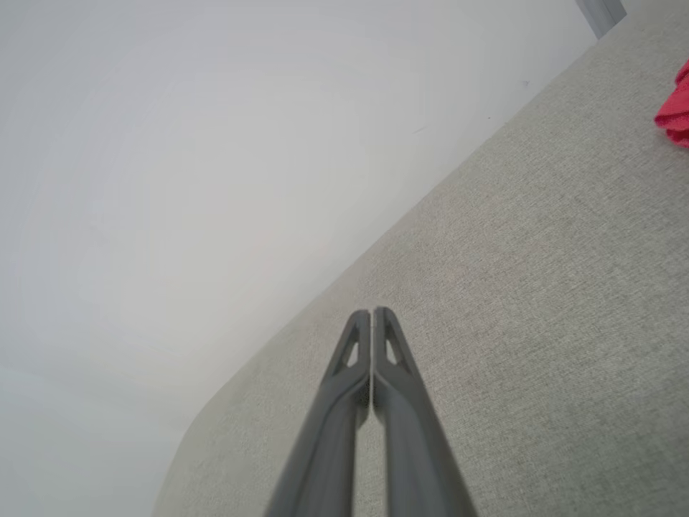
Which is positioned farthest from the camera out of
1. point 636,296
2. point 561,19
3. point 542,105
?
point 561,19

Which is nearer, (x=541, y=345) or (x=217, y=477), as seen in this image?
(x=541, y=345)

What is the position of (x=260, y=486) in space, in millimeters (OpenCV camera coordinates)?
(-74, 204, 319)

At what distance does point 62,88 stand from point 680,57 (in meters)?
0.615

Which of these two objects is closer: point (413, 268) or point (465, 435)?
point (465, 435)

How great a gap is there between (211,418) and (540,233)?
54.9 cm

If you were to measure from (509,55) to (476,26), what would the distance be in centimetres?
6.1

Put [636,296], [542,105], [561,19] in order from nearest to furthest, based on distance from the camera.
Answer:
1. [636,296]
2. [542,105]
3. [561,19]

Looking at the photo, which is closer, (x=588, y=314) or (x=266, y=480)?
(x=588, y=314)

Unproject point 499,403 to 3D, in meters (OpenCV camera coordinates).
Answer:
(0.082, 0.077, 0.183)

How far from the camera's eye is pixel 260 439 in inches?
14.55

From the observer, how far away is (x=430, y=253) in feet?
1.018

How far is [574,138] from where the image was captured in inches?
9.87

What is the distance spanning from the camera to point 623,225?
0.591 feet

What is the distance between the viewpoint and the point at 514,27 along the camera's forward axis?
457 millimetres

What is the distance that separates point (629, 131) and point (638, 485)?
0.203 m

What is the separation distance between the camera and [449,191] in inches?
14.04

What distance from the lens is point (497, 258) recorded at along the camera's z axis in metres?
0.241

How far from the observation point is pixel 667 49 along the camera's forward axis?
8.73 inches

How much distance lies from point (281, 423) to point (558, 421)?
0.268 meters

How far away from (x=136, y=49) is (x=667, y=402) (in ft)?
1.840

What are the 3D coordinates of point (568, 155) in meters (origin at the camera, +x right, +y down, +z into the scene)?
(0.162, -0.074, 0.244)

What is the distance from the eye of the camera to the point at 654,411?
131mm
